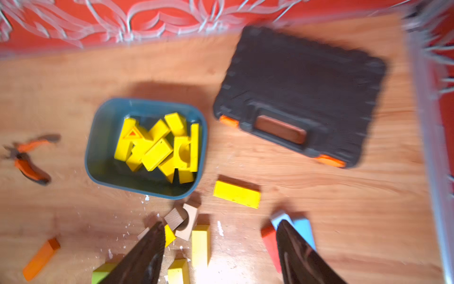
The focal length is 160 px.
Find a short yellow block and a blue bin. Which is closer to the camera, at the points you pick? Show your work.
Short yellow block: at (242, 195), depth ~ 31.6 cm
Blue bin: at (109, 172), depth ~ 35.1 cm
Comparison: 31.6 < 35.1
Closer to the camera: short yellow block
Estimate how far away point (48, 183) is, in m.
0.413
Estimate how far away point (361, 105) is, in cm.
26.3
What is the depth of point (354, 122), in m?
0.261
